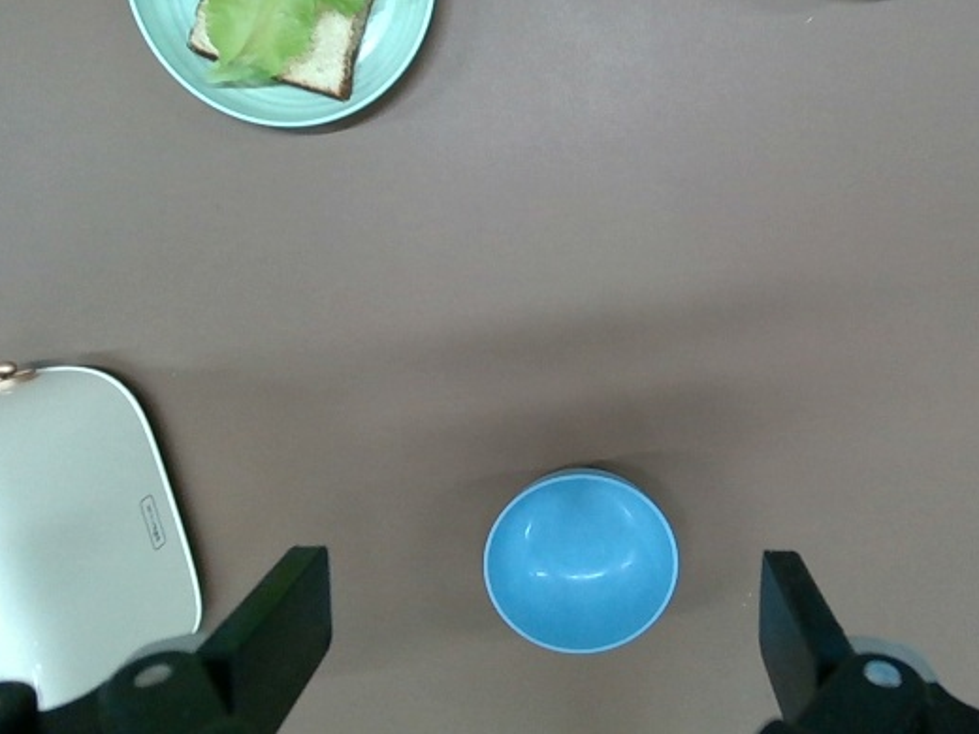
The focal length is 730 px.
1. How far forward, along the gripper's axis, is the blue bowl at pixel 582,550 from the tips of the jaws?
I'd say 36.5 centimetres.
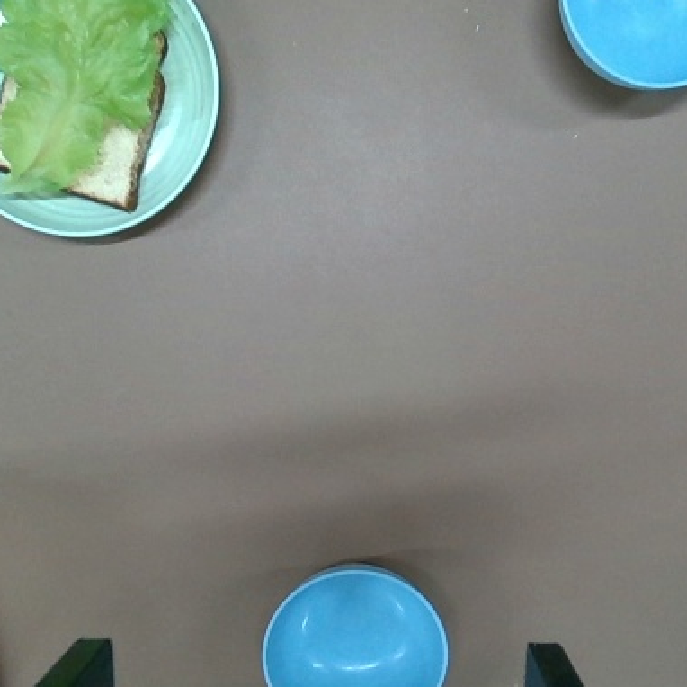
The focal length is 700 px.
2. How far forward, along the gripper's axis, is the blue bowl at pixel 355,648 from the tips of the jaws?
I'd say 36.6 centimetres.
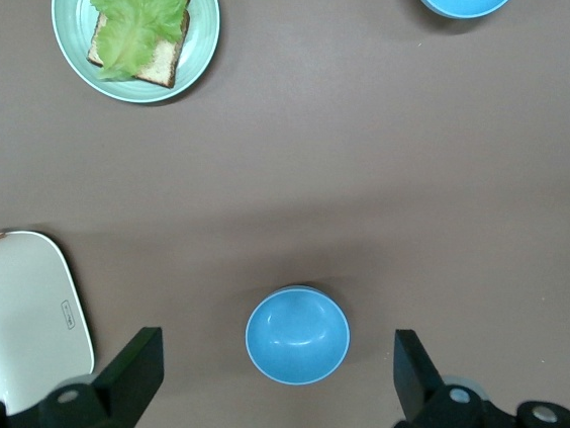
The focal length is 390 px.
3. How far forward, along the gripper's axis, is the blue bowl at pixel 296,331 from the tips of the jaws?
I'd say 36.6 centimetres.
